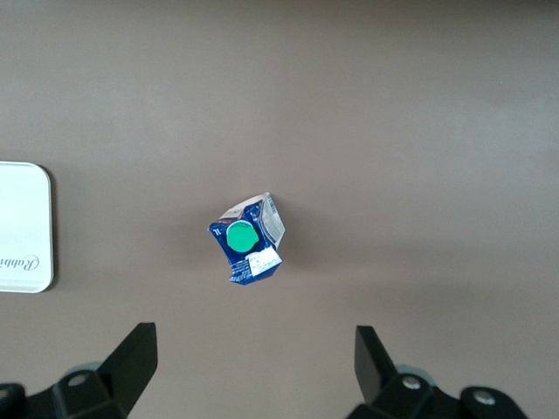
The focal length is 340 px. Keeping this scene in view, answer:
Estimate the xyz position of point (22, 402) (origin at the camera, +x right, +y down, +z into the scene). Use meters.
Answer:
(-0.079, 0.058, 0.102)

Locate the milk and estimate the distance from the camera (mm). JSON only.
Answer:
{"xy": [247, 237], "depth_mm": 396}

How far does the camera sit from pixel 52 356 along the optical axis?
599 millimetres

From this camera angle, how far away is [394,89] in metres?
0.534

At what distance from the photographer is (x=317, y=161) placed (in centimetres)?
55.0

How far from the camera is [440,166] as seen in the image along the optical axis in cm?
54.8

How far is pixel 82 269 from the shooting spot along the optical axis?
1.898 feet

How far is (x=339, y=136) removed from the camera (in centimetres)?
54.5

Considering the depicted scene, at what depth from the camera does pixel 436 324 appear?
0.581 m

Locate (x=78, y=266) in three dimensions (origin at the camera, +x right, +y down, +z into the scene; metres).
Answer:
(-0.351, 0.096, 0.578)

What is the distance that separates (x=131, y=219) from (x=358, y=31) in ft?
1.564

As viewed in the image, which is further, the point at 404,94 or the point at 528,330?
the point at 528,330

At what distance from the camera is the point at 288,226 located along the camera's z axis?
564 millimetres

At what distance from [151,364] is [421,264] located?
51.4 centimetres

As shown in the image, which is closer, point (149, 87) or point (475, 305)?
point (149, 87)

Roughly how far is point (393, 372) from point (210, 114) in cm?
50.2

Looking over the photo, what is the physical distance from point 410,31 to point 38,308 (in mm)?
777
